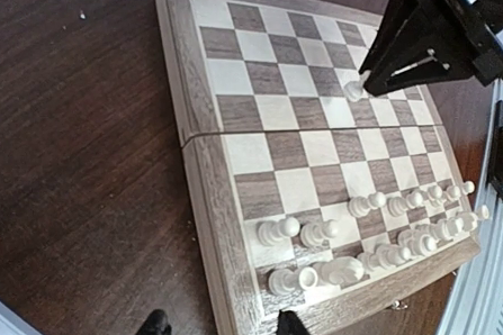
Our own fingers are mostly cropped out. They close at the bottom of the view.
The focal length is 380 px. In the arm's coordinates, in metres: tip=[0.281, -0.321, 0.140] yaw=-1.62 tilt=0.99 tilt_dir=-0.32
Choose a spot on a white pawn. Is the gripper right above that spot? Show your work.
White pawn: pixel (271, 232)
Where the gripper would land: (138, 322)
Error right in the image ≈ 0.072 m
Error up in the image ≈ 0.058 m
Image right, in the arm's axes = (cos(yaw), sin(yaw)) = (cos(-1.62), sin(-1.62)) = (-0.049, -0.999)
Image up, in the arm's axes = (-sin(yaw), cos(yaw)) = (0.999, -0.049)
Move = error right × image right + error up × image up = 0.072 × (-0.049, -0.999) + 0.058 × (0.999, -0.049) = (0.054, -0.075) m
New position = tip + move = (0.281, -0.321) + (0.054, -0.075) = (0.335, -0.396) m
Distance to move = √(0.054² + (-0.075)²) = 0.092 m
Lined up (within 0.02 m)? 0.092 ≥ 0.02, so no
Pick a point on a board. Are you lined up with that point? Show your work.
Board: pixel (276, 145)
Where the gripper would land: (138, 322)
Error right in the image ≈ 0.079 m
Error up in the image ≈ 0.119 m
Image right, in the arm's axes = (cos(yaw), sin(yaw)) = (cos(-1.62), sin(-1.62)) = (-0.049, -0.999)
Image up, in the arm's axes = (-sin(yaw), cos(yaw)) = (0.999, -0.049)
Move = error right × image right + error up × image up = 0.079 × (-0.049, -0.999) + 0.119 × (0.999, -0.049) = (0.115, -0.085) m
New position = tip + move = (0.281, -0.321) + (0.115, -0.085) = (0.396, -0.406) m
Distance to move = √(0.115² + (-0.085)²) = 0.143 m
Lined up (within 0.02 m)? 0.143 ≥ 0.02, so no
